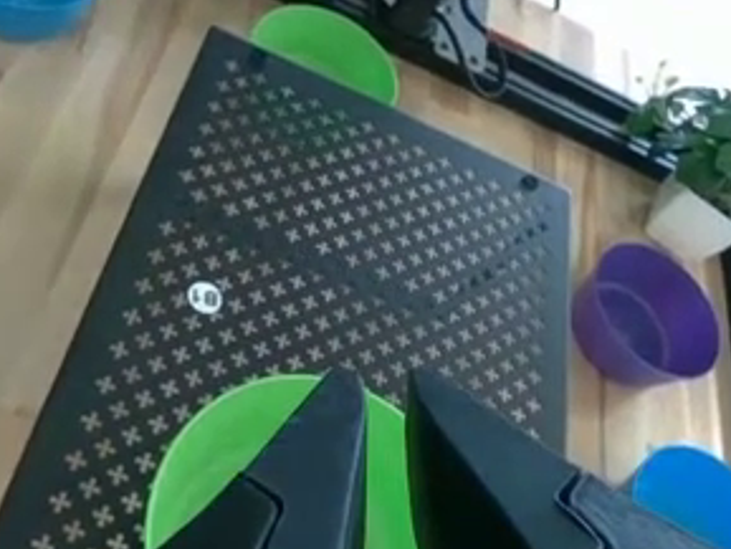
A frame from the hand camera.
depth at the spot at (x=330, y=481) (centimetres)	7
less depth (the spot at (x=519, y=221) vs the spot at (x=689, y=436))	spot at (x=519, y=221)
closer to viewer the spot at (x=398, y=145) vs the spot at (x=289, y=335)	spot at (x=289, y=335)
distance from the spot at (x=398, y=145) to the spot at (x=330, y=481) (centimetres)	39
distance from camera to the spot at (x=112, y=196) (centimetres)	54
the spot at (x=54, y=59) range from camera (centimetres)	57
